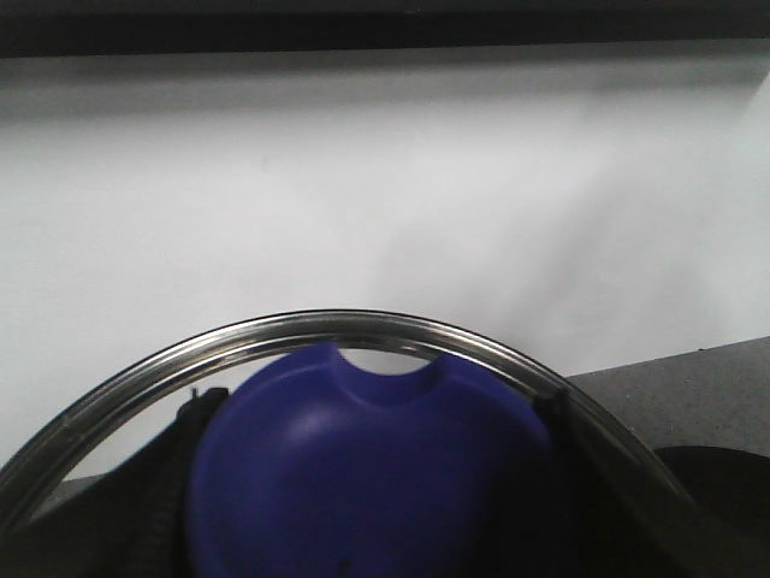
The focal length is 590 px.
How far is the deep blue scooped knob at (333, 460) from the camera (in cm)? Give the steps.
Actual size: about 5.5 cm
Edge pixels: (195, 460), (556, 460)
Size in the image = 556 - 195 = 361 px
Distance = focal length * actual size / size in the image = 590 * 5.5 / 361 = 9.0 cm
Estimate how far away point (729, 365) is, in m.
0.564
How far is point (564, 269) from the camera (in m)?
0.468
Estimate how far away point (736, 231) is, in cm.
50.7
